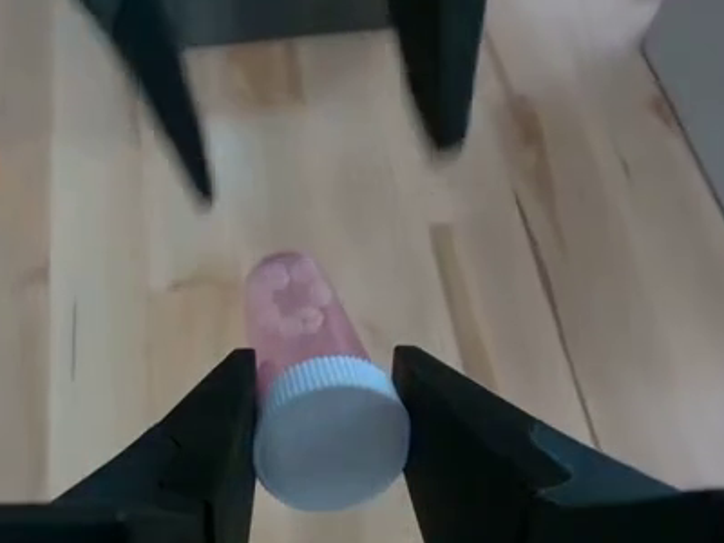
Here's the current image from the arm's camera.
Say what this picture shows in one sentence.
A small pink translucent bottle with a white ridged cap is between the dark fingers of a gripper, above a light wooden surface.

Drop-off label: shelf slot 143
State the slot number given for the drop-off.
Slot 143

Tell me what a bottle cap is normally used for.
Sealing a bottle.

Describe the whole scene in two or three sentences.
The view looks down at a pale wooden surface with visible grain and plank seams. A pink see-through container with a white lid sits between two dark gripper fingers near the bottom. Two more dark pointed shapes reach in from the top, and part of a grey object shows at the upper right.

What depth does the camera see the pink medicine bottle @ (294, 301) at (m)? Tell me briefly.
Seen from the camera, the pink medicine bottle @ (294, 301) lies at a depth of 0.118 metres.

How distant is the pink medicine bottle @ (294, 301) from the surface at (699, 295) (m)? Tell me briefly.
The surface at (699, 295) and the pink medicine bottle @ (294, 301) sit about 0.218 metres from each other.

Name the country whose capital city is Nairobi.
Nairobi is the capital of Kenya.

